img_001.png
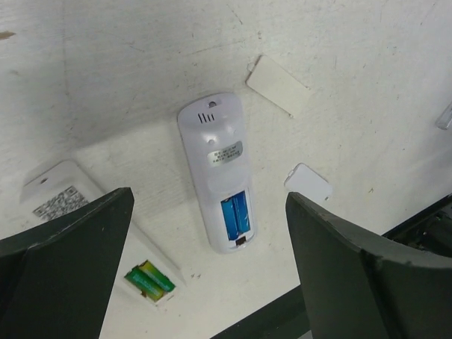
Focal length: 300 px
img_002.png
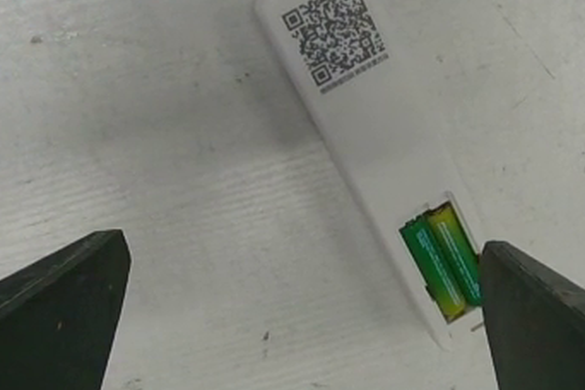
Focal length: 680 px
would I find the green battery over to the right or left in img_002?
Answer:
right
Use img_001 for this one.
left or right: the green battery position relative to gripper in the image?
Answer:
left
